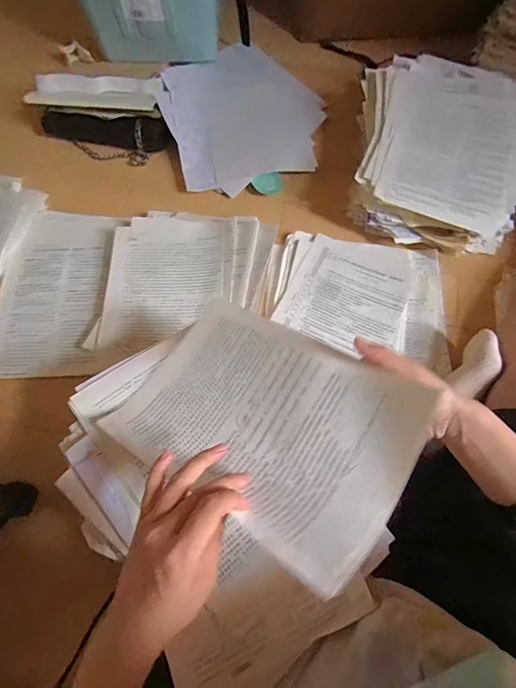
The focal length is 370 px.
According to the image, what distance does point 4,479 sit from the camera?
516 millimetres

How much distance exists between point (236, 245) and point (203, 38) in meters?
0.516

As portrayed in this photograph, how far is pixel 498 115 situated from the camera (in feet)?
2.095

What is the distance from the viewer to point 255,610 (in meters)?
0.353

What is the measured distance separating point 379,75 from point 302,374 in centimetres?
63.1

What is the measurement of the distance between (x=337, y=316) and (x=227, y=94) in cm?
53.8

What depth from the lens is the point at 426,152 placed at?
2.006ft

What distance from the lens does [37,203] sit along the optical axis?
69.9 centimetres

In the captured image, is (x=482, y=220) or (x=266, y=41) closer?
(x=482, y=220)

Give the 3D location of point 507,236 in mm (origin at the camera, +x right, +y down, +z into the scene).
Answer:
(435, -188, 647)

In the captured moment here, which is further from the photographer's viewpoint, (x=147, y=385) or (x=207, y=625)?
(x=147, y=385)

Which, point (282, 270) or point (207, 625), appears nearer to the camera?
point (207, 625)

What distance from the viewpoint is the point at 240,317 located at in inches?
16.35

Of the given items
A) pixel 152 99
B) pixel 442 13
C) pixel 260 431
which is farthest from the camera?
pixel 442 13

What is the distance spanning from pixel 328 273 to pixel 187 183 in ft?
1.056

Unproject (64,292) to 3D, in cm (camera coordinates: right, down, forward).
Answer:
(-33.7, -9.0, 64.9)

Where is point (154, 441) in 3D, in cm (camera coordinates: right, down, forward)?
(-10.2, 9.5, 36.4)

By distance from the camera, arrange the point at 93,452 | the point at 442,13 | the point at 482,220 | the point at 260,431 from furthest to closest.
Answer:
the point at 442,13, the point at 482,220, the point at 93,452, the point at 260,431

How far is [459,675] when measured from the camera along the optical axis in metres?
0.274

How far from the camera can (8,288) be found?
2.118 feet

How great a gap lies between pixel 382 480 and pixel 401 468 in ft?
0.059

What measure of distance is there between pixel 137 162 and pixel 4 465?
594 millimetres

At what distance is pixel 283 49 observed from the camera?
886mm
